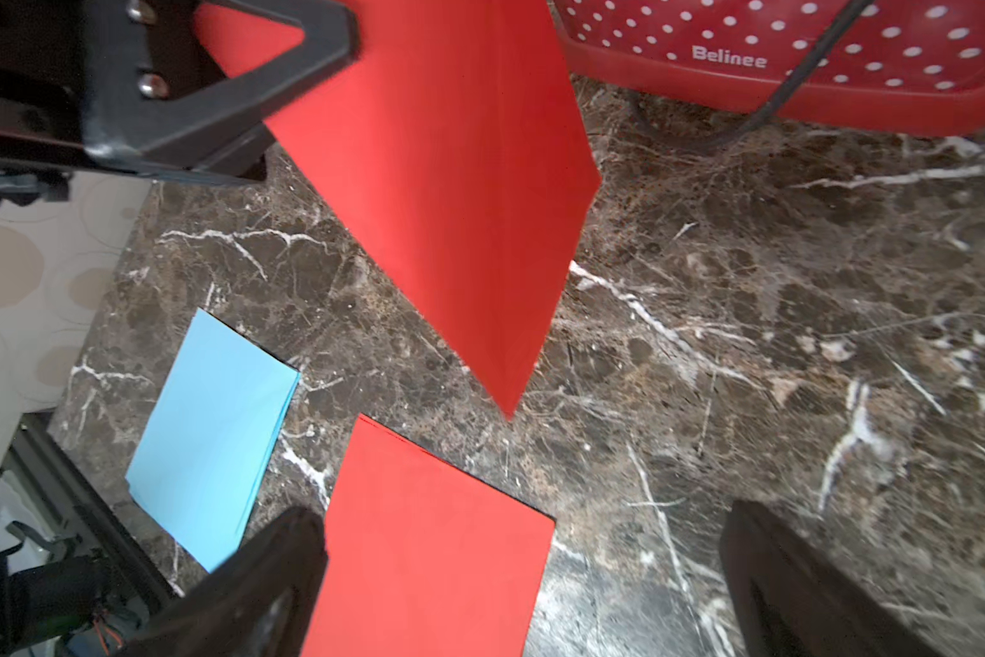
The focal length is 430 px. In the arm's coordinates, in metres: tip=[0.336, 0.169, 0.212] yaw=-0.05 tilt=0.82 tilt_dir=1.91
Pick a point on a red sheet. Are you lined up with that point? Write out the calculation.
Red sheet: at (438, 547)
Spot straight below the gripper: (643, 455)
Error right in the image ≈ -0.152 m
Error up in the image ≈ -0.067 m
Image right, in the arm's axes = (cos(yaw), sin(yaw)) = (cos(-0.05), sin(-0.05)) = (0.999, -0.050)
Image up, in the arm's axes = (-sin(yaw), cos(yaw)) = (0.050, 0.999)
Move = error right * image right + error up * image up = -0.152 * (0.999, -0.050) + (-0.067) * (0.050, 0.999) = (-0.155, -0.059) m
Goal = tip + move = (0.336, 0.169) + (-0.155, -0.059) = (0.181, 0.110) m
Distance to move = sqrt((-0.155)^2 + (-0.059)^2) = 0.166 m
Lined up (within 0.02 m)? 0.166 >= 0.02, so no
